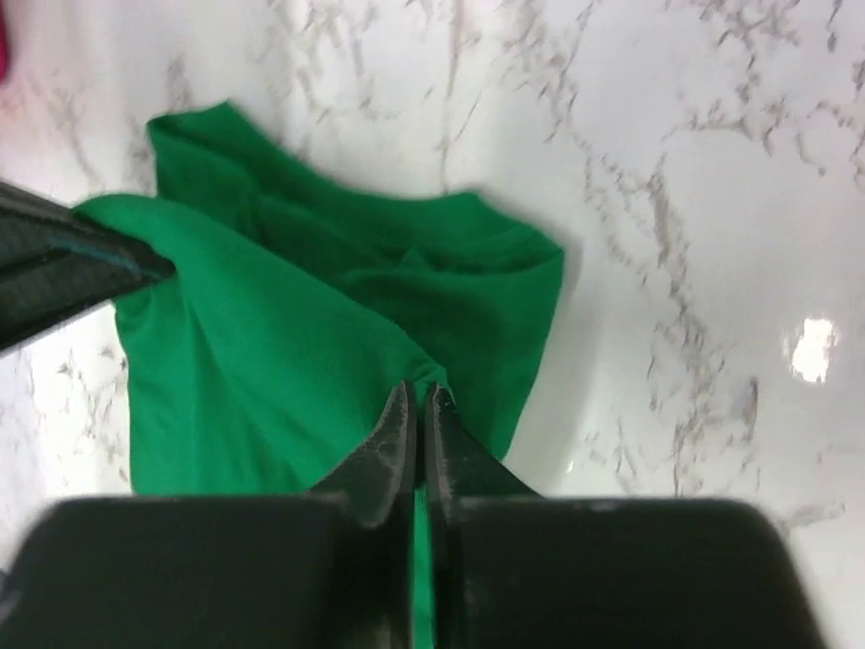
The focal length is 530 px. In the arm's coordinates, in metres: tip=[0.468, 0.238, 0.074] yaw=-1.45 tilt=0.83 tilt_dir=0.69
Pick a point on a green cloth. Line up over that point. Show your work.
Green cloth: pixel (316, 294)
Going straight down, the gripper lands at: (492, 360)
Gap right in the image ≈ -0.047 m
Gap up in the image ≈ 0.026 m
Image right, in the arm's axes = (cos(yaw), sin(yaw)) = (cos(-1.45), sin(-1.45)) = (0.121, -0.993)
Image up, in the arm's axes = (-sin(yaw), cos(yaw)) = (0.993, 0.121)
Move = gap right × image right + gap up × image up = -0.047 × (0.121, -0.993) + 0.026 × (0.993, 0.121) = (0.020, 0.050) m
Target = tip + move = (0.468, 0.238) + (0.020, 0.050) = (0.488, 0.288) m
Length of the move = √(0.020² + 0.050²) = 0.054 m
Lined up before moving (within 0.02 m)? 0.054 ≥ 0.02, so no
